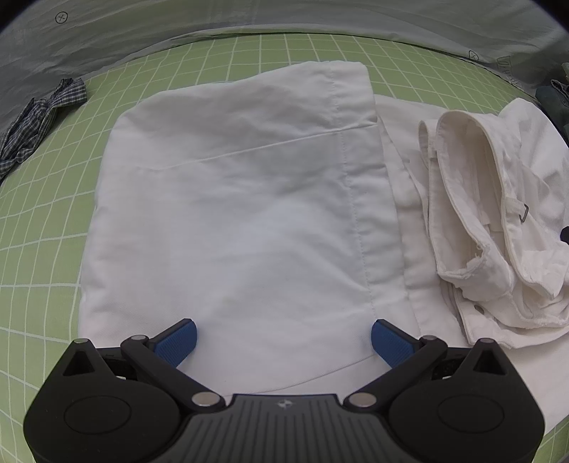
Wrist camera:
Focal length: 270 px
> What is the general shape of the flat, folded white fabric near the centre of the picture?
Roughly rectangular.
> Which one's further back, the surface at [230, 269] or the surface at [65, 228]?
the surface at [65, 228]
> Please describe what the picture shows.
A black gripper with blue pads on its fingers is positioned over white fabric, part of it folded flat and part bunched up, on a green surface marked with a grid.
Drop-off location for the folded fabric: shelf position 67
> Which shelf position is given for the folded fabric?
Shelf position 67.
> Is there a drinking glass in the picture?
No, there is not.
